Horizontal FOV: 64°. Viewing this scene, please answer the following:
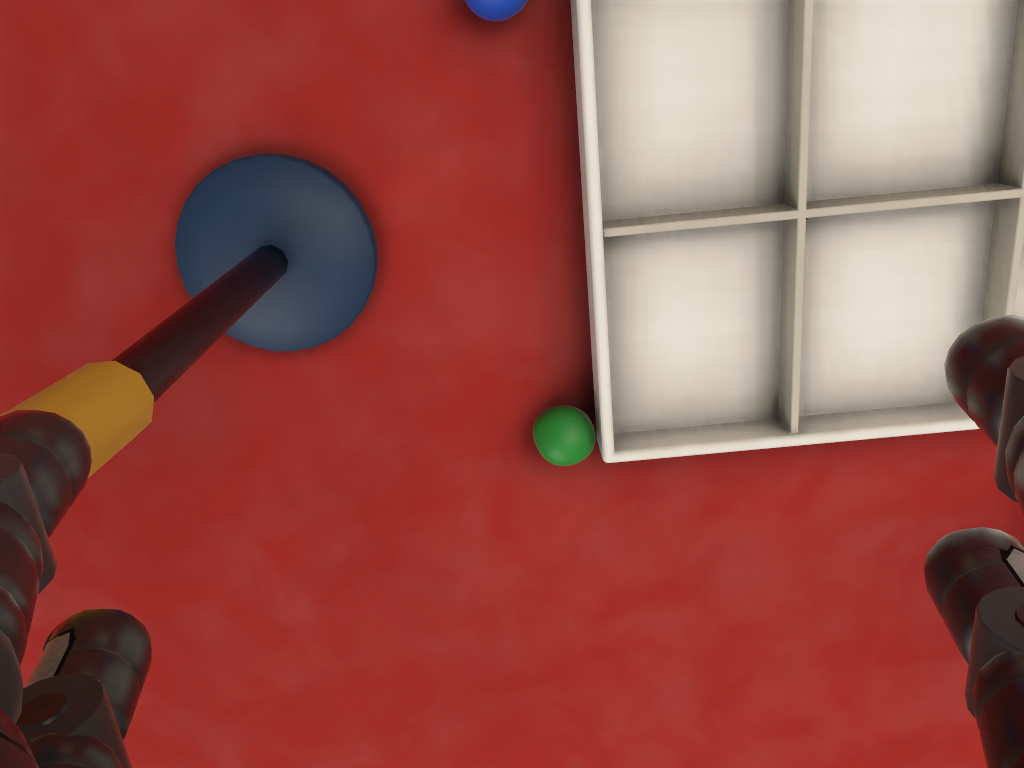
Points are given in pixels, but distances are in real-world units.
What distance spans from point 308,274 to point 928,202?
0.888ft

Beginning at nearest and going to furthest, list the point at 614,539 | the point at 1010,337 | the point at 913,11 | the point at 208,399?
the point at 1010,337
the point at 913,11
the point at 208,399
the point at 614,539

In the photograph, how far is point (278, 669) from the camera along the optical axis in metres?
0.463

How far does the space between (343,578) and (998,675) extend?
37.4cm

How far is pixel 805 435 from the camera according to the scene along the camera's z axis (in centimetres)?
39.1

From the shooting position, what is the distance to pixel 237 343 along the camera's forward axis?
0.395 m

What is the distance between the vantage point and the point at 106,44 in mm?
347

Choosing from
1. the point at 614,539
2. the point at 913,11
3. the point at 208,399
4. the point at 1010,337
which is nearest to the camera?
the point at 1010,337

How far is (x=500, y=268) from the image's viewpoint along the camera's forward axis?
0.384 meters

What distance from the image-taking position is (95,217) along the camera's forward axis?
37.2 cm

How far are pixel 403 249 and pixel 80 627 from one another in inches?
10.49

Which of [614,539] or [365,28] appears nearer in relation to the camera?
[365,28]

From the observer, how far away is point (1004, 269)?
37.2 cm

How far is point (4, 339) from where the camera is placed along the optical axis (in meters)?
0.391

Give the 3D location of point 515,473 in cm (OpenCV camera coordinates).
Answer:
(0.2, 4.6, 42.3)

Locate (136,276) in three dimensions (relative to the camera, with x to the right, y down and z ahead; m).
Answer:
(-0.174, -0.050, 0.382)

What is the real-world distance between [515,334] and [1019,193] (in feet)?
0.746

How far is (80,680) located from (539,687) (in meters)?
0.381

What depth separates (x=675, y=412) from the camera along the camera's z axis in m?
0.408

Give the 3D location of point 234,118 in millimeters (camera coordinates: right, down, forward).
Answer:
(-120, -115, 358)

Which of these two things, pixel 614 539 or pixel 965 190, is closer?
pixel 965 190

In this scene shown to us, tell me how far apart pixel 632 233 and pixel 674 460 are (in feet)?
0.415

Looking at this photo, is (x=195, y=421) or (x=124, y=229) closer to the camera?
(x=124, y=229)
